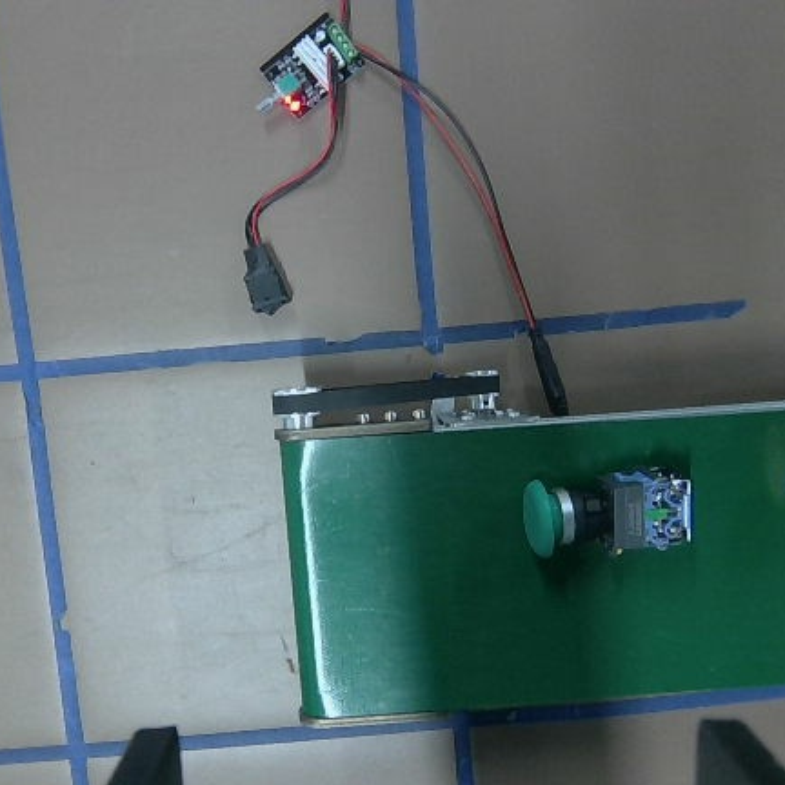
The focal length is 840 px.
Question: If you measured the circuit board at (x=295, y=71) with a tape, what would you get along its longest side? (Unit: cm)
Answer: 5

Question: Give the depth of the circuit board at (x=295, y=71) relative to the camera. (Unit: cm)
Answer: 47

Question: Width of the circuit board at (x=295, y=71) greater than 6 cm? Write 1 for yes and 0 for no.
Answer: 0

